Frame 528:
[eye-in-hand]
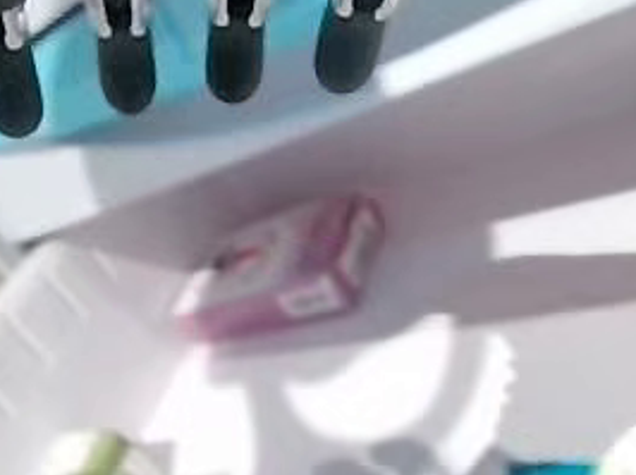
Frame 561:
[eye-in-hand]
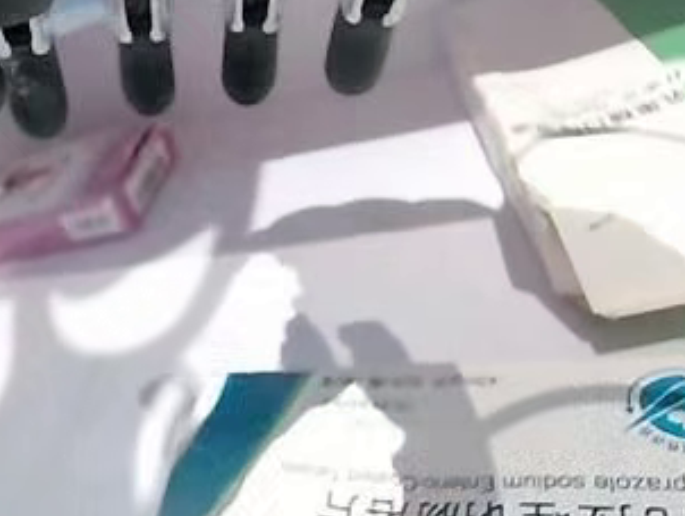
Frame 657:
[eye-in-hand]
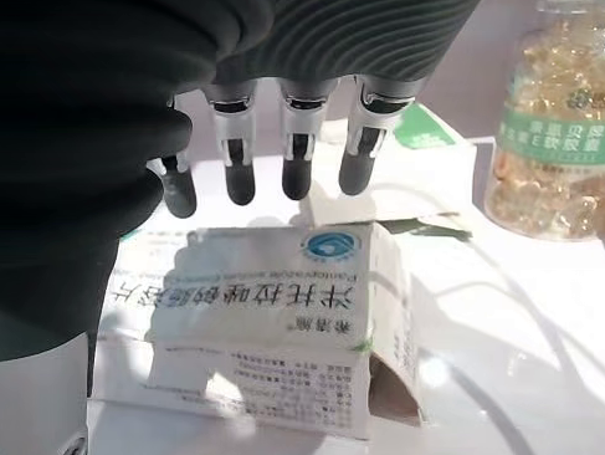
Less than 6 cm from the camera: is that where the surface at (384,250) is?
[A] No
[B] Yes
A
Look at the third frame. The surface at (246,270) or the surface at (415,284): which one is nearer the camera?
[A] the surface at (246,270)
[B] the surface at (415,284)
A
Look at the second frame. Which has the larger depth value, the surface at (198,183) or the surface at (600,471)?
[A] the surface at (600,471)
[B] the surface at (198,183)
B
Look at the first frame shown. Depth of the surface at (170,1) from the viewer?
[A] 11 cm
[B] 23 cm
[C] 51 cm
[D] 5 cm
B
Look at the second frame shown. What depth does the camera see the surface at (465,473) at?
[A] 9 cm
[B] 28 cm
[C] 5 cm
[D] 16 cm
D
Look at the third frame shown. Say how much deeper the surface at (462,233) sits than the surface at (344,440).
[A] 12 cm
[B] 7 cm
B
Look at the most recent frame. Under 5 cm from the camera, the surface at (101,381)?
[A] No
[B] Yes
A
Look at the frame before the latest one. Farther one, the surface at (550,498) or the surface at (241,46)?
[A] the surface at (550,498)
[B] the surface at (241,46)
A
